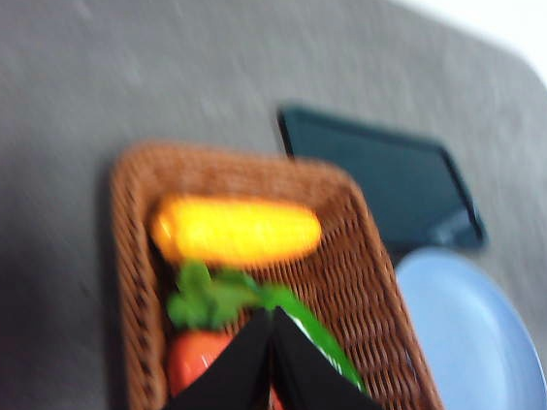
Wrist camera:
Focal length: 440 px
how far away is the point at x=389, y=11 from the camera in this shot
Answer in centimetres.
76.1 cm
Say which is more distant from the camera: the point at x=43, y=235 or the point at x=499, y=51.
the point at x=499, y=51
Estimate the camera's range to the point at x=519, y=59. Answer in centimetres.
102.9 cm
